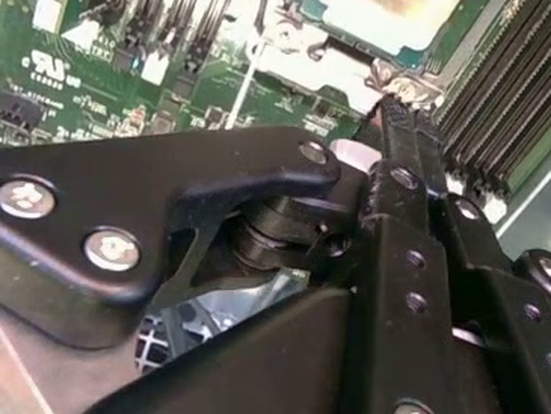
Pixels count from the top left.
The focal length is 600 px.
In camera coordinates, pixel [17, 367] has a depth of 68mm.
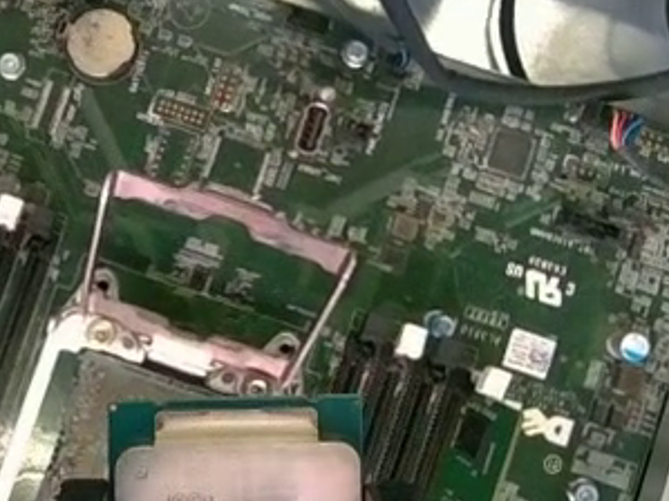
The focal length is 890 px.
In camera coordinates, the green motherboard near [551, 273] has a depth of 269mm.
